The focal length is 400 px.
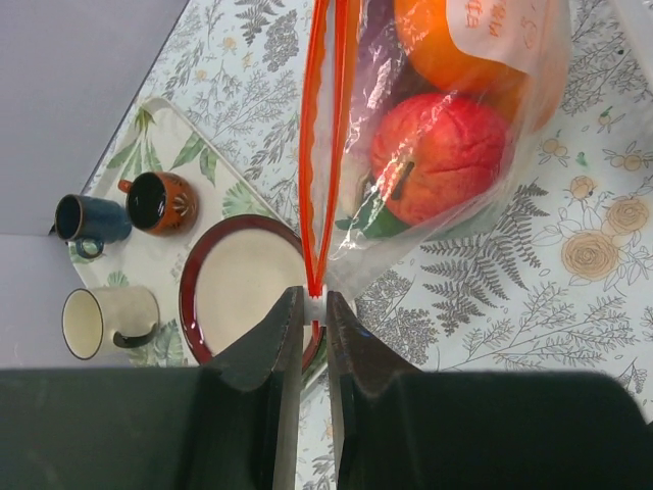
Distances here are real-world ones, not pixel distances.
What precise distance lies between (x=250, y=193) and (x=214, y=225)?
0.189 feet

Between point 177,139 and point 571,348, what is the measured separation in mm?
519

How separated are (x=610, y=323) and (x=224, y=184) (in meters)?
0.424

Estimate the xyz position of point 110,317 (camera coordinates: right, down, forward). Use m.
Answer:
(-0.250, 0.083, 0.477)

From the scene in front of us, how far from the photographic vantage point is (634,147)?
317 mm

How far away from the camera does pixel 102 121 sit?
2.053 feet

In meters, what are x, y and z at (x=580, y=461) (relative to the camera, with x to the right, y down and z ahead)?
(0.019, 0.016, 0.029)

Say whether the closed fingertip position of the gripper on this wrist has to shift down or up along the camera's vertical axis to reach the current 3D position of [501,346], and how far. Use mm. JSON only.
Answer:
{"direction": "down", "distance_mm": 69}

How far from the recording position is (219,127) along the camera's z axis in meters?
0.521

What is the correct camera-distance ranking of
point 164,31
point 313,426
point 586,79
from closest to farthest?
point 586,79 < point 313,426 < point 164,31

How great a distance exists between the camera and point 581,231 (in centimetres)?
33.1

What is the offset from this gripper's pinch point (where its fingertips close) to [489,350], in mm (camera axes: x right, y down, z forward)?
(156, 74, 211)

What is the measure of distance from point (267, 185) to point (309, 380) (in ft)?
0.753

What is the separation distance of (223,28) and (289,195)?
0.255 meters

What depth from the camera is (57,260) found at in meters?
0.679

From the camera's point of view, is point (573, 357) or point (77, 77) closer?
point (573, 357)

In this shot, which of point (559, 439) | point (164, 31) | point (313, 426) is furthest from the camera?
point (164, 31)

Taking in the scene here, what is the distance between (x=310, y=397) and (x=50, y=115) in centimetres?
53.3

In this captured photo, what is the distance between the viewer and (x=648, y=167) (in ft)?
1.024

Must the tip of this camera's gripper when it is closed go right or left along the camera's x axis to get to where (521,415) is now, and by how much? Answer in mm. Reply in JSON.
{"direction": "right", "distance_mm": 18}

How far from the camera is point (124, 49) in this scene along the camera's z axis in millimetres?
573

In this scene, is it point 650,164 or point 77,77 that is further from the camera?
point 77,77

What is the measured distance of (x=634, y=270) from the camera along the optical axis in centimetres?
31.4

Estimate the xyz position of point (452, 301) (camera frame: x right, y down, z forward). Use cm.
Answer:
(12.6, 5.0, 37.7)

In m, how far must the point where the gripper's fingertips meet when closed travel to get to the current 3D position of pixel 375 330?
0.276

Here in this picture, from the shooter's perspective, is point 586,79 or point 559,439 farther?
point 586,79

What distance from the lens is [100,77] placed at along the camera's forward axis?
0.577 m
